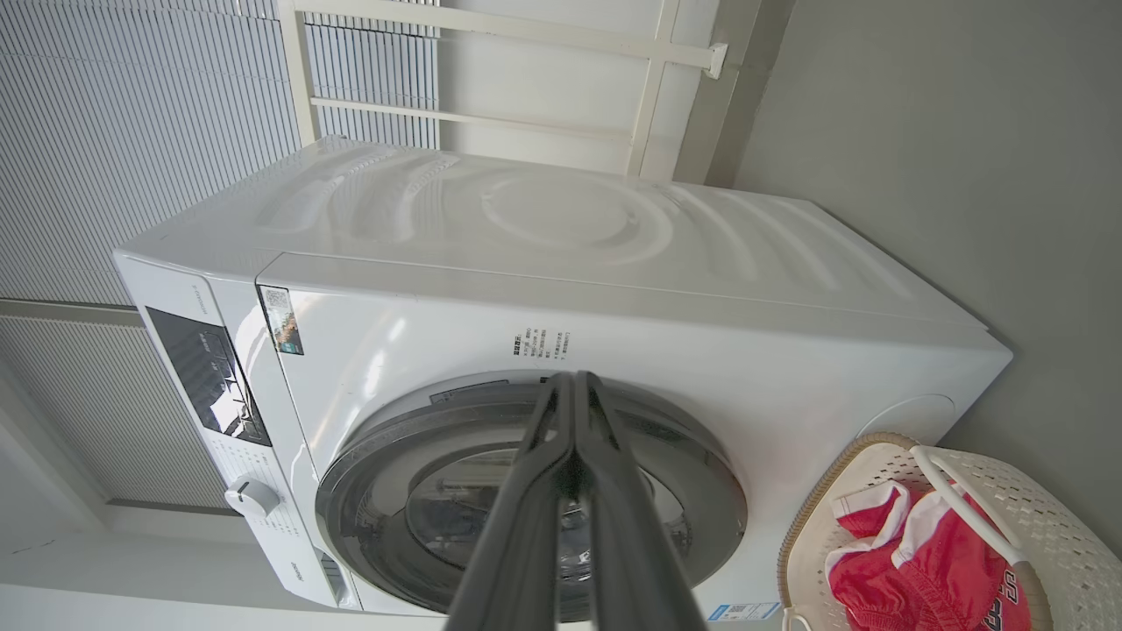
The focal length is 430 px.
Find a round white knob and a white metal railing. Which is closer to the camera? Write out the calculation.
Round white knob: pixel (251, 498), depth ≈ 50.7 cm
White metal railing: pixel (656, 49), depth ≈ 103.0 cm
Comparison: 50.7 < 103.0
Closer: round white knob
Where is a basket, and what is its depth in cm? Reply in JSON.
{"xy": [1026, 520], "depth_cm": 31.3}
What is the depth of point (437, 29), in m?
1.055
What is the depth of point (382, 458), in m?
0.427
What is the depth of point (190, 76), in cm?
109.5
